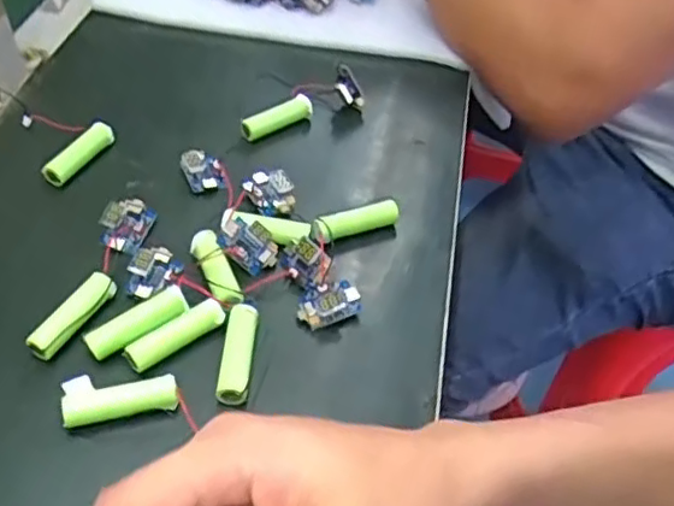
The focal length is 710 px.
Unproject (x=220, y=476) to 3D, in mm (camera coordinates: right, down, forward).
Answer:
(-35, 66, 211)

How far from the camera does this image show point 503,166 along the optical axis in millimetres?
1422

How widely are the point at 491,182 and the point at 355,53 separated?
39.36 inches

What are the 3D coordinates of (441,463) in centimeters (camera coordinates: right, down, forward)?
(3.6, 7.2, 24.3)

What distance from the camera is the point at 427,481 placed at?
0.23m

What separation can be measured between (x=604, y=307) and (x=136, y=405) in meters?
0.50

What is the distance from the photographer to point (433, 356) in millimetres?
362

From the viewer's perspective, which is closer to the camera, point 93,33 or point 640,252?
point 93,33

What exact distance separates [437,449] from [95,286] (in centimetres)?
19.8

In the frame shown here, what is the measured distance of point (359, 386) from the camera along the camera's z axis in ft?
1.14

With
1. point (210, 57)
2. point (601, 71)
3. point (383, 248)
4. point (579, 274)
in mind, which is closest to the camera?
point (383, 248)

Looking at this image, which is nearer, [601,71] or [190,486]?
[190,486]

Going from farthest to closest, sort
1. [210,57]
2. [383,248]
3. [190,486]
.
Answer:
[210,57] > [383,248] > [190,486]

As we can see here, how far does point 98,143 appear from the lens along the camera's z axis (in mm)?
436

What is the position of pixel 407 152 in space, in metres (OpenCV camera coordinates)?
(0.046, -0.066, 0.469)

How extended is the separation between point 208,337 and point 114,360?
46 mm

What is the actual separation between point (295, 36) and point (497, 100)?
0.550 feet

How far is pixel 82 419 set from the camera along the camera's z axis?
0.31 metres

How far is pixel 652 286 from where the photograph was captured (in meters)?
0.68

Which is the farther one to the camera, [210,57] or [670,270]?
[670,270]

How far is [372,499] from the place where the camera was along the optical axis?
8.60 inches

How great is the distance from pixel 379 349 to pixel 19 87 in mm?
323

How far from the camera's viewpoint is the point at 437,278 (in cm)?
39.4
